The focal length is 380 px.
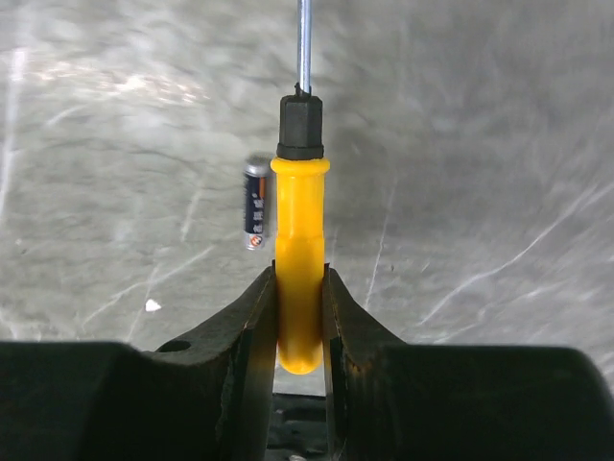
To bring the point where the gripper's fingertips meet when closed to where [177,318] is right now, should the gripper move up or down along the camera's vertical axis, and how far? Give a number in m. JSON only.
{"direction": "down", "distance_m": 0.032}

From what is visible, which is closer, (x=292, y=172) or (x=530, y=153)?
(x=292, y=172)

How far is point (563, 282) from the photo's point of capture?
0.20m

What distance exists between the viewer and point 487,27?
13.2 cm

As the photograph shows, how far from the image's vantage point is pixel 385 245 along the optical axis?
0.608ft

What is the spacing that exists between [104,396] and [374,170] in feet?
0.47

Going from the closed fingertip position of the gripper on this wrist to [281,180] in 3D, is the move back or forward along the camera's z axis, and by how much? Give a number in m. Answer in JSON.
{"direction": "back", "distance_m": 0.032}

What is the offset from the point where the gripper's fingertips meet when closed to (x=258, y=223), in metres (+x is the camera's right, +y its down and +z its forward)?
(-0.019, -0.021, 0.016)

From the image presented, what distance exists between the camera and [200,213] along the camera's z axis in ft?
0.57

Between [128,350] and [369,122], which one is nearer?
[128,350]

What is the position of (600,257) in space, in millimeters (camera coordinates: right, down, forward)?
(149, 15, 194)

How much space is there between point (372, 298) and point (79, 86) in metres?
0.16

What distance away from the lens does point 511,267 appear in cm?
19.6

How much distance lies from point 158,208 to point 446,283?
5.87 inches

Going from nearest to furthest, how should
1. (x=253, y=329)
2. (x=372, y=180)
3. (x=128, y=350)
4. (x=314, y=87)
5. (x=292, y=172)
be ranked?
(x=128, y=350), (x=253, y=329), (x=292, y=172), (x=314, y=87), (x=372, y=180)

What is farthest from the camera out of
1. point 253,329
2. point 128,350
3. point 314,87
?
point 314,87

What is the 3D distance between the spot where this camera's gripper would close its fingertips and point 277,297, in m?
0.04

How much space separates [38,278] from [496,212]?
23.0 centimetres

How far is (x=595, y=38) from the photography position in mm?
135

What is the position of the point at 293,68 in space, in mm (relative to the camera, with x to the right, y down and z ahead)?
(-8, -59, 139)

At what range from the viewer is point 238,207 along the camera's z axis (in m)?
0.17

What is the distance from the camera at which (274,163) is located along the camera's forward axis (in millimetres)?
118

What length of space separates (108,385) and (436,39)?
5.66 inches

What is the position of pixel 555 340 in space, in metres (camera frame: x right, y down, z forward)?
(0.149, 0.069, 0.230)

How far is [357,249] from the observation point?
18.6 centimetres

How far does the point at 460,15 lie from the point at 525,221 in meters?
0.10

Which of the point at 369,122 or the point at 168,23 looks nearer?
the point at 168,23
